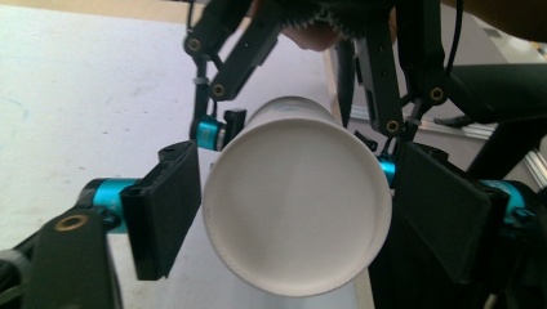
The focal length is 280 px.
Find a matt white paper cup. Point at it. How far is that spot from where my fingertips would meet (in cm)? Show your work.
Where the fingertips would meet: pixel (297, 172), depth ≈ 11.4 cm
Matt white paper cup: pixel (297, 197), depth ≈ 8.1 cm
Ahead = object depth - fingertip depth = 8.1 - 11.4 = -3.3 cm
Right of the fingertips ≈ -0.3 cm
Down from the fingertips ≈ 0.5 cm
Straight-line distance = √(ahead² + right² + down²) = √((-3.3)² + (-0.3)² + 0.5²) = 3.4 cm
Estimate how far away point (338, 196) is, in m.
0.081
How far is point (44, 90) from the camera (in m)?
0.295
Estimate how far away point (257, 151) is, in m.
0.079
